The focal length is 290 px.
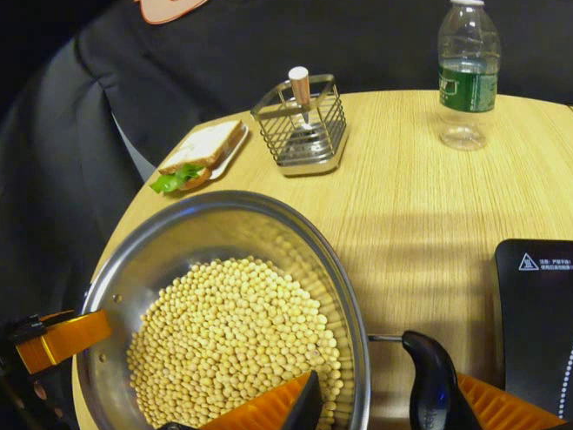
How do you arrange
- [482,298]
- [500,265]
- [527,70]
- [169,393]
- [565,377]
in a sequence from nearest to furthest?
[565,377]
[500,265]
[482,298]
[169,393]
[527,70]

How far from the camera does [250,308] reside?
217 millimetres

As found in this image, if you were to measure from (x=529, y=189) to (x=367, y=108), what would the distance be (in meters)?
0.293

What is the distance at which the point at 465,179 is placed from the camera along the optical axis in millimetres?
242

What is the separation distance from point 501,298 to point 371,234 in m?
0.137

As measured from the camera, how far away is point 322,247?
0.144 metres

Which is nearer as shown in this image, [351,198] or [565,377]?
[565,377]

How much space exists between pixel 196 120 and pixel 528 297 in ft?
2.493

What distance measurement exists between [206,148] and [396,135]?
0.272 meters

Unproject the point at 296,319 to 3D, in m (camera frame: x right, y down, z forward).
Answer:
(0.005, 0.086, 0.195)

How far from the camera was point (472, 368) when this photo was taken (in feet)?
0.414

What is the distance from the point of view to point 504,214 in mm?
196

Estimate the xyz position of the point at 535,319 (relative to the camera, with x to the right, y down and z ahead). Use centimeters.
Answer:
(13.0, 6.1, 9.5)

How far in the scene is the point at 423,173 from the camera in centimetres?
27.0

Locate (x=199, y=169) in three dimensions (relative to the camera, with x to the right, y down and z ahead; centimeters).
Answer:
(-13.2, -7.8, 39.9)

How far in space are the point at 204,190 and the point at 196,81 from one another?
1.144 ft

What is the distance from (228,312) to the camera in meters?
0.228

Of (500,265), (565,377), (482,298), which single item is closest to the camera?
(565,377)

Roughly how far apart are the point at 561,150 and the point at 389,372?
0.353 metres

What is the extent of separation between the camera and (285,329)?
191 millimetres

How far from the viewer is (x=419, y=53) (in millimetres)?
358

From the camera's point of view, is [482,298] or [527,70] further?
[527,70]

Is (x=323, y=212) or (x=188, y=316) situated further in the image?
(x=323, y=212)
